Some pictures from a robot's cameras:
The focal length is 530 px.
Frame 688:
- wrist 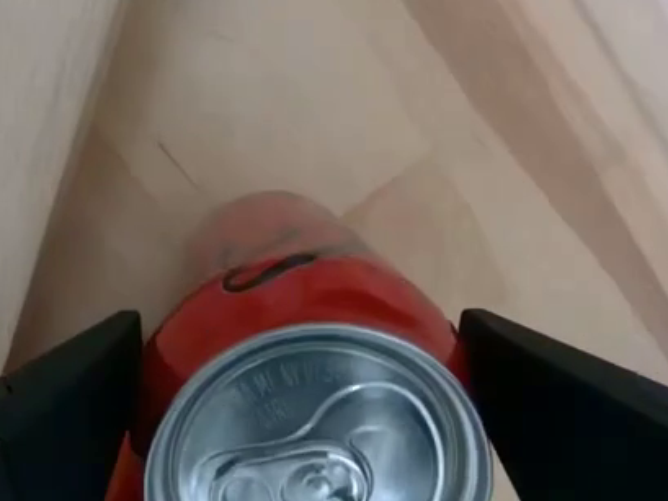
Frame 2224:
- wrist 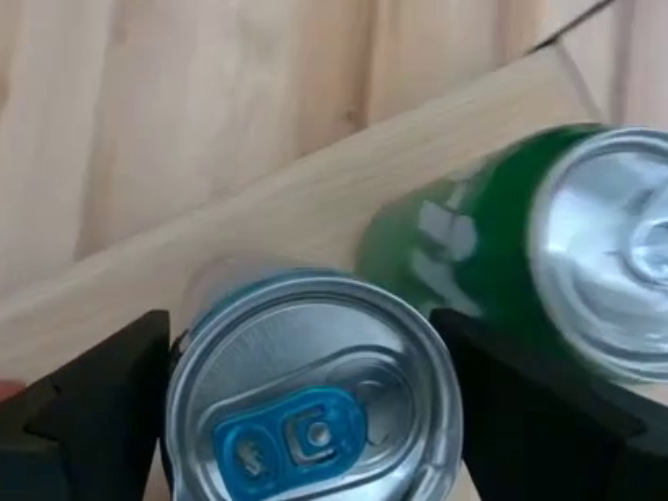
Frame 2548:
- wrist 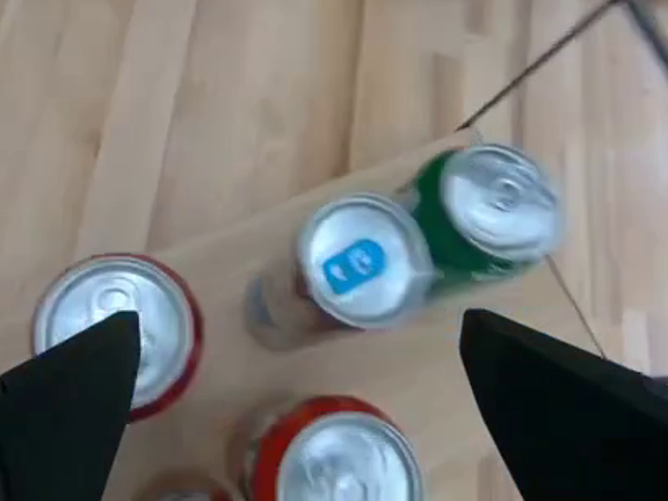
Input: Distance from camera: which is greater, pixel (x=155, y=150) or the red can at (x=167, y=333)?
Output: pixel (x=155, y=150)
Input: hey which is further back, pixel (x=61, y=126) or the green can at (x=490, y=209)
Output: pixel (x=61, y=126)
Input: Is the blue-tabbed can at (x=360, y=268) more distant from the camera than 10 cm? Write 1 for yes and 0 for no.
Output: 1
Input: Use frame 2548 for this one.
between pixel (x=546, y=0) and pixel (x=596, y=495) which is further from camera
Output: pixel (x=546, y=0)
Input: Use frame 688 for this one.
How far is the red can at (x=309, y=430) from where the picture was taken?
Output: roughly 8.0 cm
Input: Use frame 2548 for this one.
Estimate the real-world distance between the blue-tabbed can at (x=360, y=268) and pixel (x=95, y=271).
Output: roughly 9.5 cm
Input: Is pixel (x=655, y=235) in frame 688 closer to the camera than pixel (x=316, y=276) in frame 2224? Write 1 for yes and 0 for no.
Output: 0
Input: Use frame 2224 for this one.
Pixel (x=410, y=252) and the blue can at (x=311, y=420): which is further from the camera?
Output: pixel (x=410, y=252)
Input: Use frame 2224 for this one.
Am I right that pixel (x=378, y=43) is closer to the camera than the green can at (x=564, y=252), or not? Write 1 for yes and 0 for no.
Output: 0
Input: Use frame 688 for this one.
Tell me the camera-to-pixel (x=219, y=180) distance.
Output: roughly 18.6 cm
